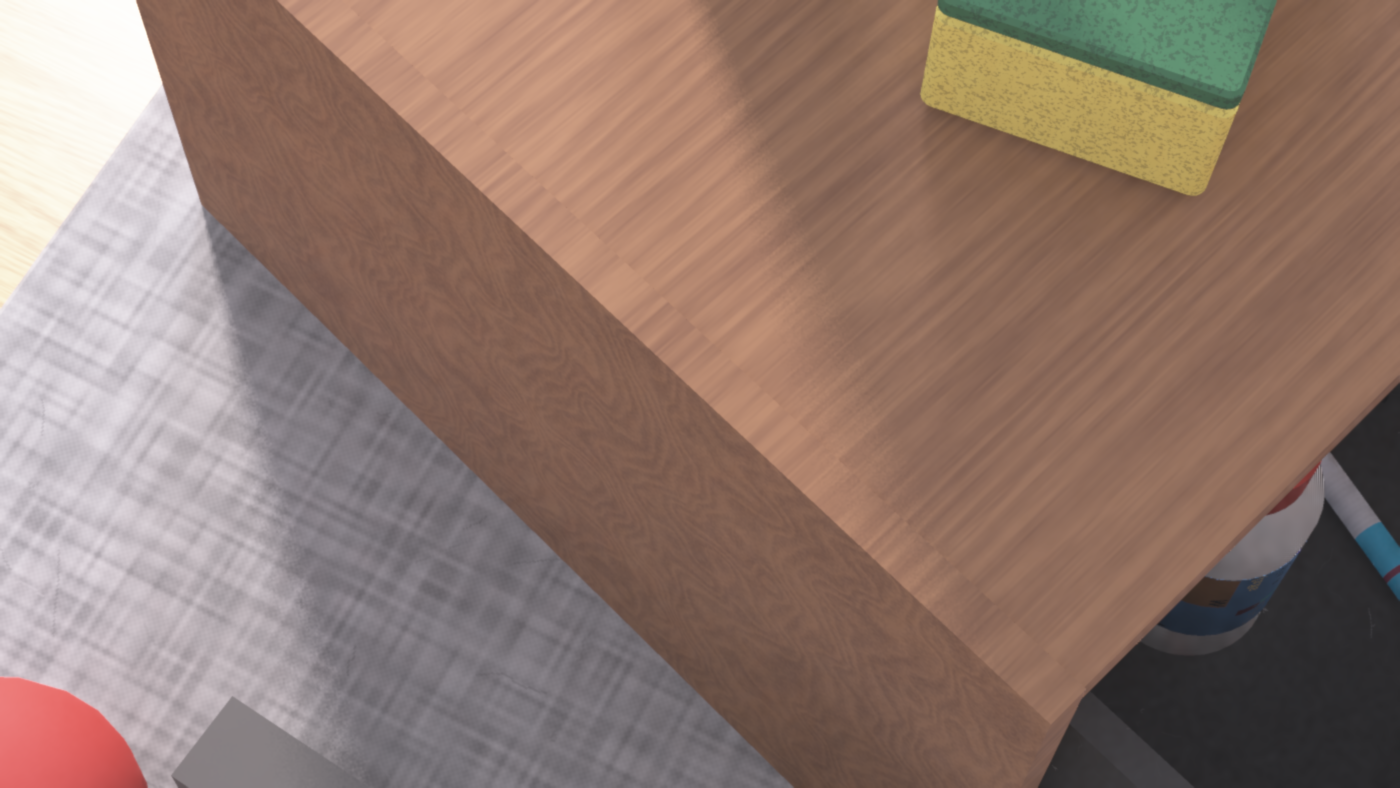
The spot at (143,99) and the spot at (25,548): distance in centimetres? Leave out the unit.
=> 92.9
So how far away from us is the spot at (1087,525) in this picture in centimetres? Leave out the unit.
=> 48.3
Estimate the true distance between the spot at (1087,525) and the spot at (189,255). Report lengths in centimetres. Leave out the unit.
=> 30.8
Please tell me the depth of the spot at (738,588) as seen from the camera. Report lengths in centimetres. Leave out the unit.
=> 55.9
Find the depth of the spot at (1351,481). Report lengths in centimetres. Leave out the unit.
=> 66.2
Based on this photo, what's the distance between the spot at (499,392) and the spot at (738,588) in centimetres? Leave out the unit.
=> 8.1
